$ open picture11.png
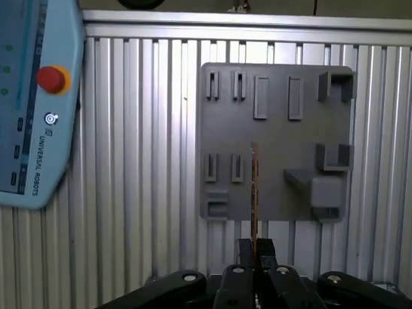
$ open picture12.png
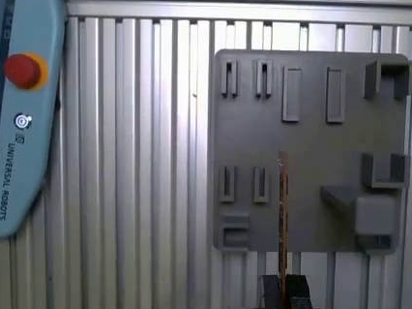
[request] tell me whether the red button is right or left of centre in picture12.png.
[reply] left
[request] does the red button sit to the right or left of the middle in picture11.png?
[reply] left
